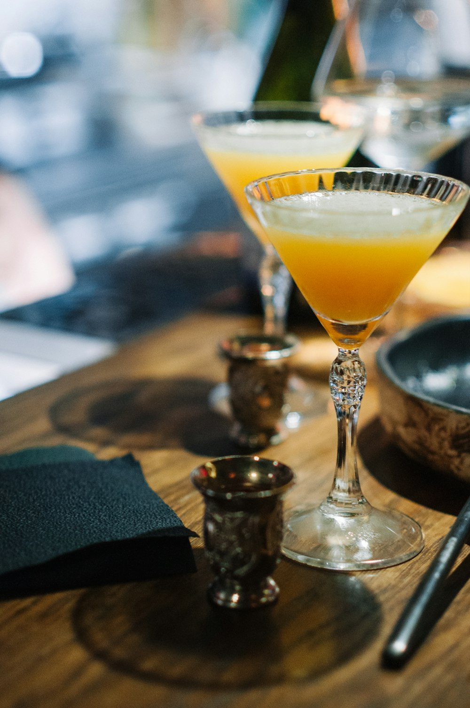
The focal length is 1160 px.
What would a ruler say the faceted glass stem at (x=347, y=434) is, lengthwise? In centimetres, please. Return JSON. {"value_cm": 6.9}
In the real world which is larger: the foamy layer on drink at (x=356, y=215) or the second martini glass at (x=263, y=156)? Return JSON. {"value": "second martini glass"}
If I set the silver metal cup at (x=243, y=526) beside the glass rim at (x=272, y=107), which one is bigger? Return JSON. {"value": "glass rim"}
